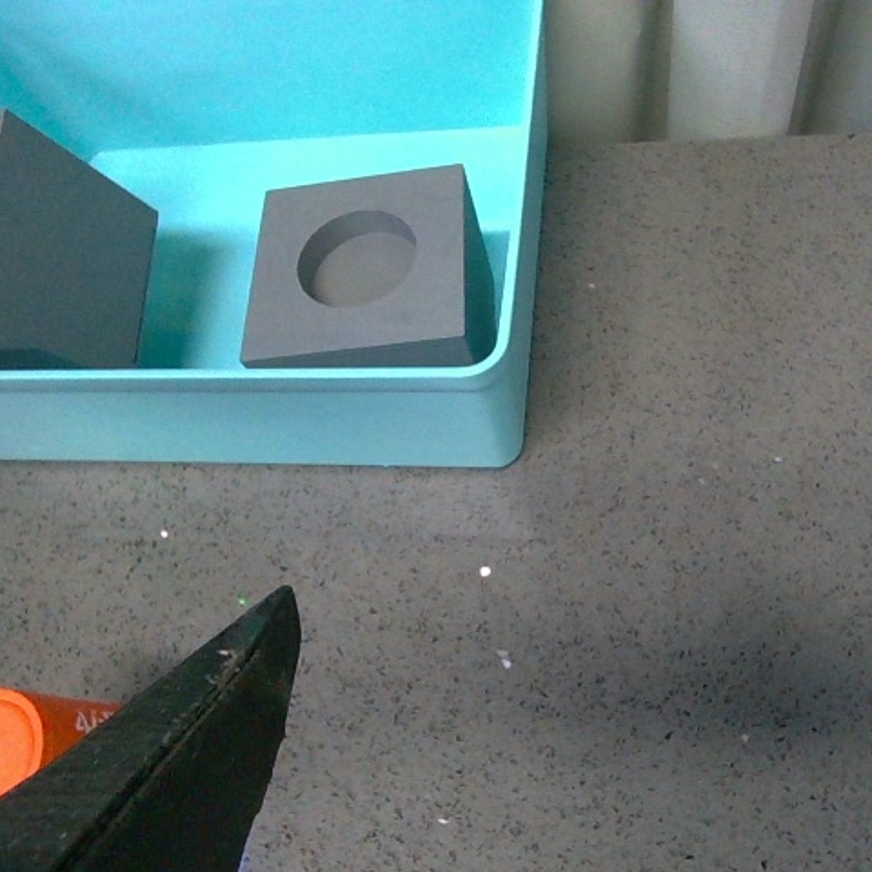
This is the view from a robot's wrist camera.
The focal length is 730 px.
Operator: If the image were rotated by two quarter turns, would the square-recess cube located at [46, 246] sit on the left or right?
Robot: right
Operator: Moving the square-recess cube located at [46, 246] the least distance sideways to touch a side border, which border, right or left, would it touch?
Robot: left
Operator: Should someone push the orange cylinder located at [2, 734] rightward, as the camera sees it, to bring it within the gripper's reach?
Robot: yes
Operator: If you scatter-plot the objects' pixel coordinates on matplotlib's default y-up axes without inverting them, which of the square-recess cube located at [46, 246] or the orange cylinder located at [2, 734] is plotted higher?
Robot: the orange cylinder
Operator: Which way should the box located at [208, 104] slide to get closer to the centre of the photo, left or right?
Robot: right
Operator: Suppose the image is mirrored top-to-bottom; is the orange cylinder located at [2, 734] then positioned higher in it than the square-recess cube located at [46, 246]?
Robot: yes
